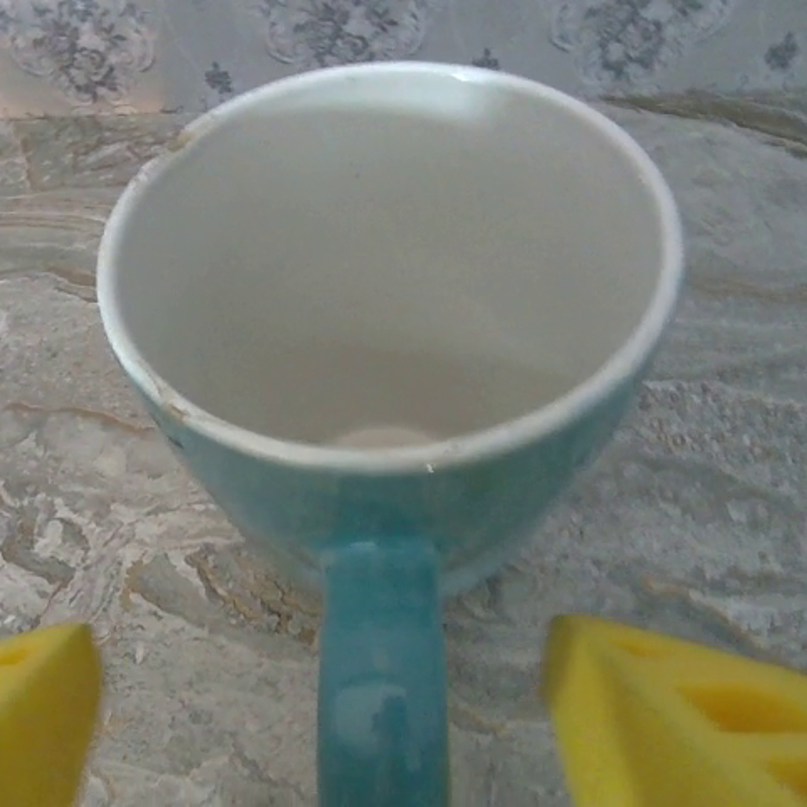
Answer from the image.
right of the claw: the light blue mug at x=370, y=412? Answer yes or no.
yes
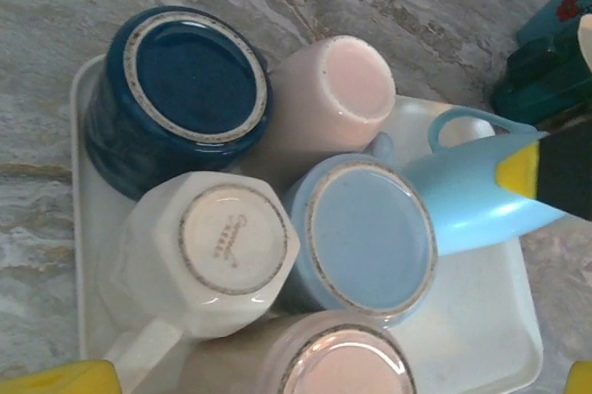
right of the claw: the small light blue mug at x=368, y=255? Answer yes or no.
yes
